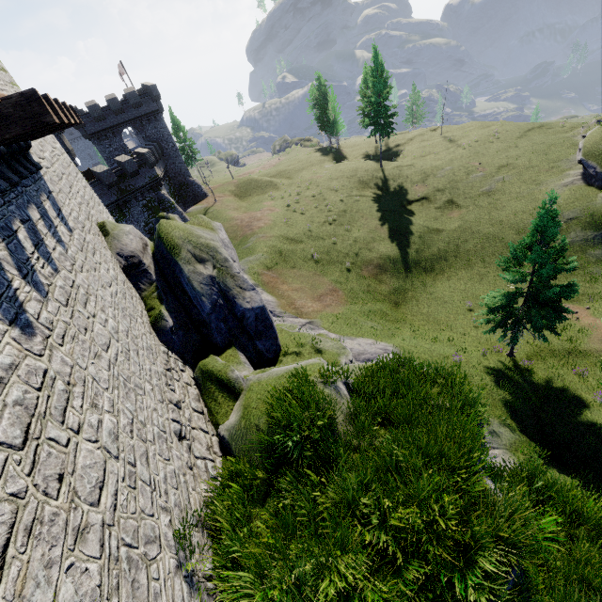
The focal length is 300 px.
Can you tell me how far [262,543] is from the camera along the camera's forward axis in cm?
527

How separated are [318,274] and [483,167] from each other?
28.6 metres

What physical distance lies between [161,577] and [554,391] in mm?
21078

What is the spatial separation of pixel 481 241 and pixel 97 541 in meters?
36.4

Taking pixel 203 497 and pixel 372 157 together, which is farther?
pixel 372 157

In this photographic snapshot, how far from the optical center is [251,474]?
698cm

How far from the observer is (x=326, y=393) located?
779 cm

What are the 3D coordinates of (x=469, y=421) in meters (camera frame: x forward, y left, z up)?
(7.29, -4.09, -2.93)

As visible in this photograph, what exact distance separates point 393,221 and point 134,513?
3721cm

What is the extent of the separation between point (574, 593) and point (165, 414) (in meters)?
9.64

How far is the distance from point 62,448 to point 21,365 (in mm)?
1227

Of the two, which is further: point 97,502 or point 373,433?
point 373,433

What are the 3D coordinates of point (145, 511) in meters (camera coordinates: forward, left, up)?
(4.77, 2.47, -3.33)

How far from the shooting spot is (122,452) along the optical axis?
16.6ft

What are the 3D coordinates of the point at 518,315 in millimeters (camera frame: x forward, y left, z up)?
(17203, -12445, -833)

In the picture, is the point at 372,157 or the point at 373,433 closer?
the point at 373,433

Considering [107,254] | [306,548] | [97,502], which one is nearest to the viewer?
[97,502]

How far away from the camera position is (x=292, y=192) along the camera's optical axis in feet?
149

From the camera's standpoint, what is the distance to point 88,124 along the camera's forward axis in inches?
1538

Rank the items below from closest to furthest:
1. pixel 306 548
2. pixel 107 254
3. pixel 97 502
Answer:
pixel 97 502
pixel 306 548
pixel 107 254

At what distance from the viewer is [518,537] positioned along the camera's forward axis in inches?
192

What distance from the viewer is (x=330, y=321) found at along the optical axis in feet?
74.2

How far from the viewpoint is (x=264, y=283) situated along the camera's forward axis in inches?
1035
